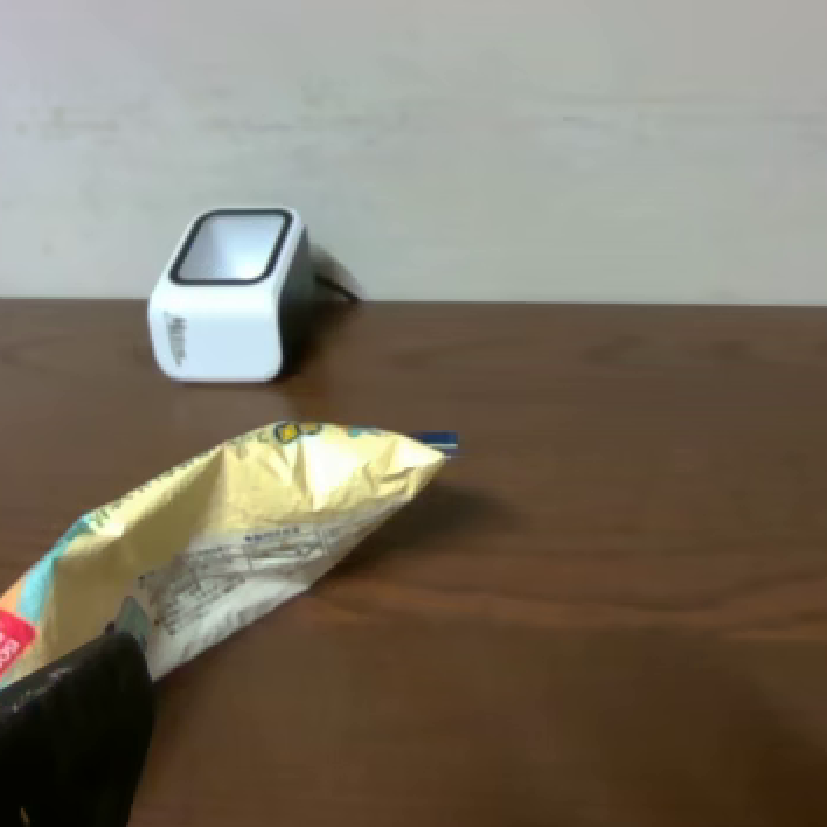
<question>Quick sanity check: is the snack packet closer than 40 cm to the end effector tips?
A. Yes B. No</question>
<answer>A. Yes</answer>
